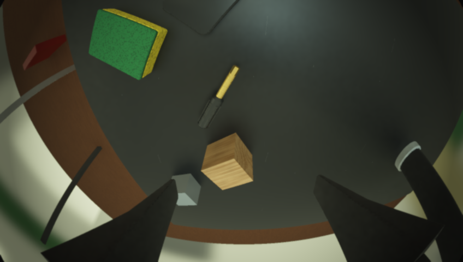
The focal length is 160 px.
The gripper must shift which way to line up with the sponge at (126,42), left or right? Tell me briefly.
Left for the sponge at (126,42).
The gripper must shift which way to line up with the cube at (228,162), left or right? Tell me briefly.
Left for the cube at (228,162).
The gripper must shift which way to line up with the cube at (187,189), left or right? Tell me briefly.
Left for the cube at (187,189).
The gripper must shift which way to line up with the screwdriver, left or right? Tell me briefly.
Left for the screwdriver.
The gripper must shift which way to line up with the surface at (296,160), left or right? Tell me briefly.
Right for the surface at (296,160).
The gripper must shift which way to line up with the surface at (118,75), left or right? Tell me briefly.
Left for the surface at (118,75).
